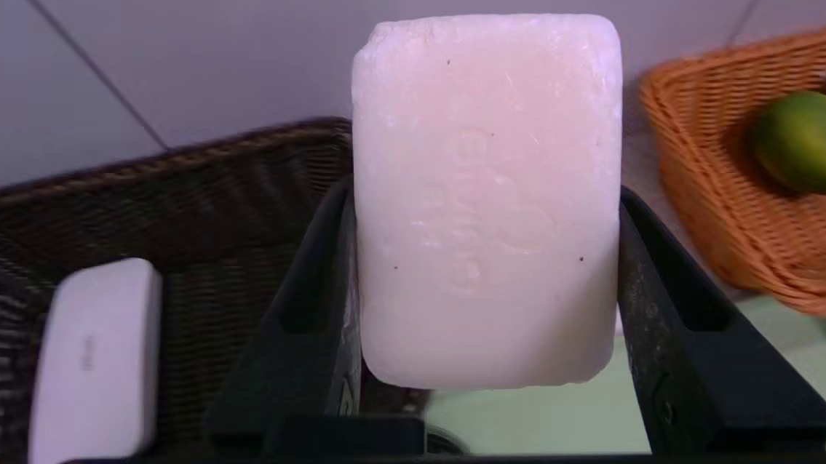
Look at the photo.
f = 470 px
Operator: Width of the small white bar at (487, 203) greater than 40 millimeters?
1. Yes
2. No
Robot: 1
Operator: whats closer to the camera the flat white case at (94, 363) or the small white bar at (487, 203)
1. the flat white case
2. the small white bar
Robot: 2
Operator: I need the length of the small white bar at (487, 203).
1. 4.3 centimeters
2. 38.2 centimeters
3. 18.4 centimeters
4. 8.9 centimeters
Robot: 4
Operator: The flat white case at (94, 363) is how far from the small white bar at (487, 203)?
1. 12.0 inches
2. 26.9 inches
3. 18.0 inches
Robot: 1
